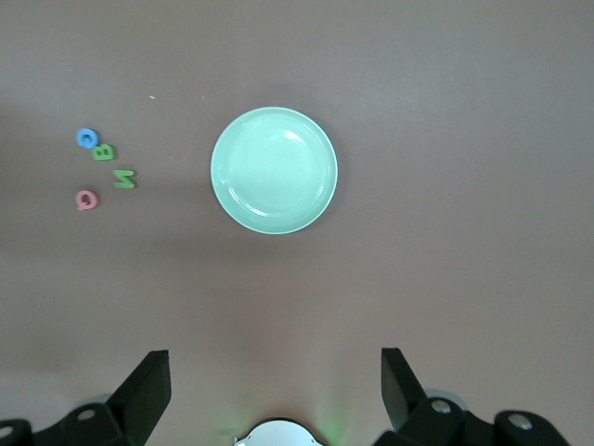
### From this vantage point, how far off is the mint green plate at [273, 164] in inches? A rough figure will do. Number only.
23

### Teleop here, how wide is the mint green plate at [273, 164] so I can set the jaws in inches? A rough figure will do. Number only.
8

